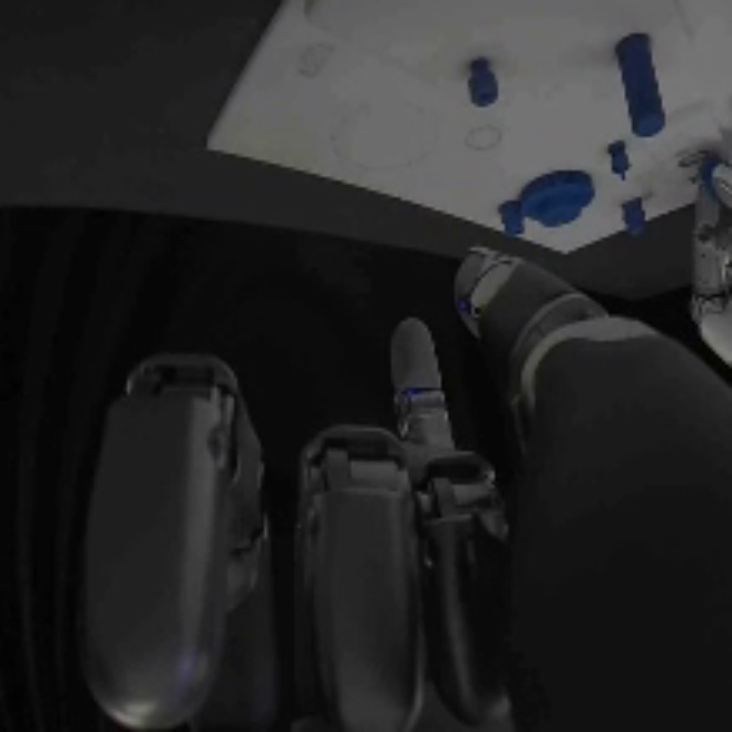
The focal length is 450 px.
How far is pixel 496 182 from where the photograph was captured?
1.168ft

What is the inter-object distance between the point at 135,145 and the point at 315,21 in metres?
0.155

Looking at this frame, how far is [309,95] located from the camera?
239 mm

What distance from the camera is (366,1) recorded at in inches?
6.48

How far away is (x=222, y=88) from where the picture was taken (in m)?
0.236

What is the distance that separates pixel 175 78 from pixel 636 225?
0.419 meters

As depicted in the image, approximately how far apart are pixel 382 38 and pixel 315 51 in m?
0.040

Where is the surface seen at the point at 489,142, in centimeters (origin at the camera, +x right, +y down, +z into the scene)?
(8.0, -12.7, 29.5)

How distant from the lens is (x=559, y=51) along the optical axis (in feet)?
0.621

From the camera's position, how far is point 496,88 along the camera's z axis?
19.9 cm

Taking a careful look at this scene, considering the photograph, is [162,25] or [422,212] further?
[422,212]

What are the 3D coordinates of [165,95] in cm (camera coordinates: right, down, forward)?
(-11.7, -11.6, 23.3)

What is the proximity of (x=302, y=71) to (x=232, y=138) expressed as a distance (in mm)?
66

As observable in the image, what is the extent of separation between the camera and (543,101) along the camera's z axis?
23.4cm

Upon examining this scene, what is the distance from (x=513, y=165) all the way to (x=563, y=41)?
0.149 meters

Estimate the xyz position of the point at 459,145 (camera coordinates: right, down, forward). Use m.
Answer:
(0.060, -0.124, 0.300)

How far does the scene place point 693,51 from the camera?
0.625 feet

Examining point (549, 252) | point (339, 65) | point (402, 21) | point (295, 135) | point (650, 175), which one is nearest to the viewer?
point (402, 21)

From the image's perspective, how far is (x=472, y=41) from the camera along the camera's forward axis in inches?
7.34

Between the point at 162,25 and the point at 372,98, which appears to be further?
the point at 372,98

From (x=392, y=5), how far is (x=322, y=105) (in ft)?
0.288

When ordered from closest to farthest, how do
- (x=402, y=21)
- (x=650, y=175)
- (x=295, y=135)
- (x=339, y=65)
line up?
1. (x=402, y=21)
2. (x=339, y=65)
3. (x=295, y=135)
4. (x=650, y=175)

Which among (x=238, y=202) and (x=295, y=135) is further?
(x=238, y=202)
